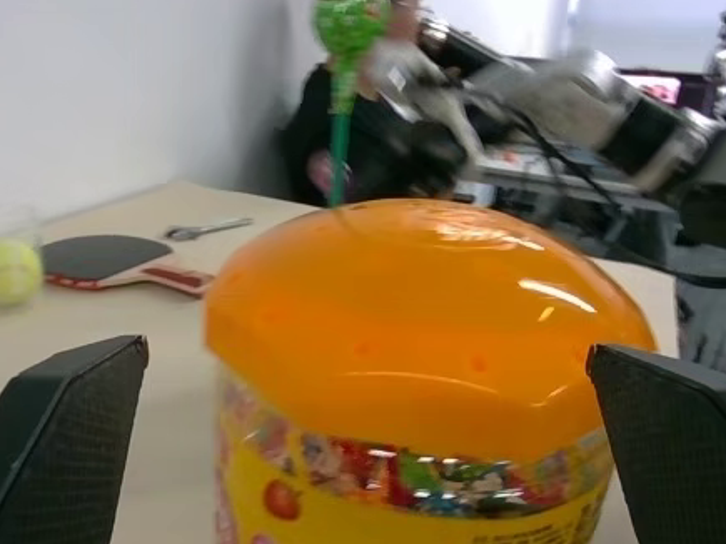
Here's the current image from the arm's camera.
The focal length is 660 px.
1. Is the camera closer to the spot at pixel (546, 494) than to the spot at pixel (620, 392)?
no
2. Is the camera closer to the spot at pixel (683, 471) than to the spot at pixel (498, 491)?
yes
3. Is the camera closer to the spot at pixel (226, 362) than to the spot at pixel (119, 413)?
no
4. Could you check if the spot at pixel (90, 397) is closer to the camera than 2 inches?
no
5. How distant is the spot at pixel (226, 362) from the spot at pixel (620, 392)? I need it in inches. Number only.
4.8
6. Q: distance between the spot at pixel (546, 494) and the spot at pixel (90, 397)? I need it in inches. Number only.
5.1
